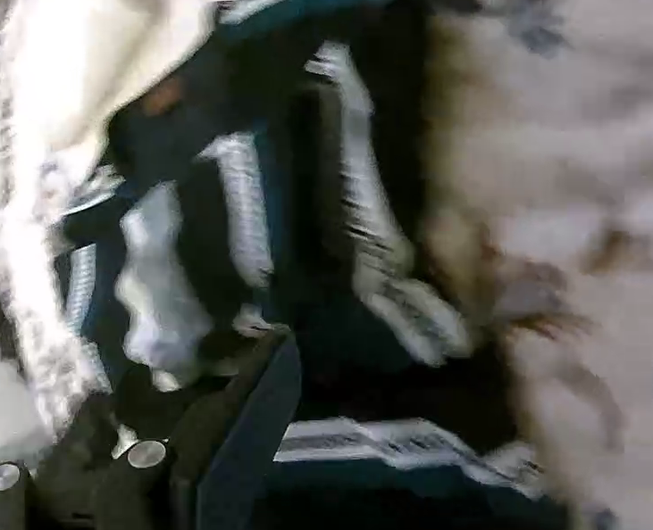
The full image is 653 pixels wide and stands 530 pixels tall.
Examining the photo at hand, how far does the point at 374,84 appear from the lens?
28.2cm

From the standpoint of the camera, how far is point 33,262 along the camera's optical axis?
0.85 metres

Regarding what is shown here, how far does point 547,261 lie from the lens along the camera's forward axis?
0.24 m

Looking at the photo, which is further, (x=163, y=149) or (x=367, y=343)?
(x=163, y=149)

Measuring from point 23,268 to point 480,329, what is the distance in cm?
90.8

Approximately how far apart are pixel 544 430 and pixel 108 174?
0.48 metres

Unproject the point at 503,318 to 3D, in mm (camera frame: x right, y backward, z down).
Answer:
(87, -263, 28)

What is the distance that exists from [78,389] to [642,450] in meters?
0.78

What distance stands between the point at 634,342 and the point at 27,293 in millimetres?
987

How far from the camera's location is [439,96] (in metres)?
0.27

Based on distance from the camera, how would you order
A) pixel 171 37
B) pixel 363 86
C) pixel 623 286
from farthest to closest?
pixel 171 37 > pixel 363 86 > pixel 623 286

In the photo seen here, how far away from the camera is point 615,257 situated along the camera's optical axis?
0.719ft

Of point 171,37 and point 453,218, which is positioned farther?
point 171,37

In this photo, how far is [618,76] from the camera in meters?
0.20

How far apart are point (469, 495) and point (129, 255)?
38.6 cm

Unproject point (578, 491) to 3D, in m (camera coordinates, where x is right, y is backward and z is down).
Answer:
(0.123, -0.249, 0.123)

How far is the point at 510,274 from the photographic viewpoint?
0.26 meters

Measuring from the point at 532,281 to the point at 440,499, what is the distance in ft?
0.44

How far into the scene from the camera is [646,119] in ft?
0.65

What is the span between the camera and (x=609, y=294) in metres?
0.22

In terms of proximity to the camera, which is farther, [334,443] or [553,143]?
[334,443]

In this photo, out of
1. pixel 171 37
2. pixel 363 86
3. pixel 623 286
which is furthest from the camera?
pixel 171 37

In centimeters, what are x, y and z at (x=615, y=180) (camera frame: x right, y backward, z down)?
(12.5, -21.4, -3.6)
